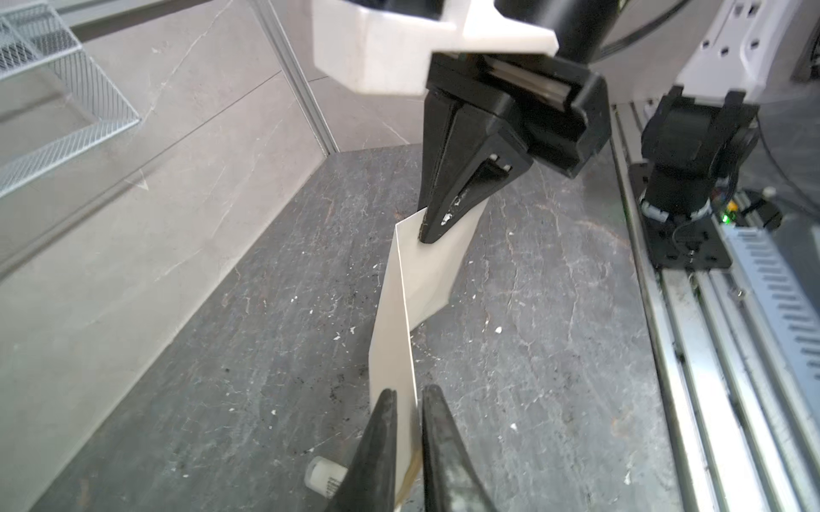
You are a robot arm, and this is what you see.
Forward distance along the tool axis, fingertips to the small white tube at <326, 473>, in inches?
3.8
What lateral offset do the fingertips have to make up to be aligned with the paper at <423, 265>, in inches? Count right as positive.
0.5
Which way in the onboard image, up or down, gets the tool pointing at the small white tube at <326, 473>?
down
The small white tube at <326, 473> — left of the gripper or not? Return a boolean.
true
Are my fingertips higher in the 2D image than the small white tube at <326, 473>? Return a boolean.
true
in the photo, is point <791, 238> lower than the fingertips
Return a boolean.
false
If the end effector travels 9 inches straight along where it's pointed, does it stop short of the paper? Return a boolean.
false
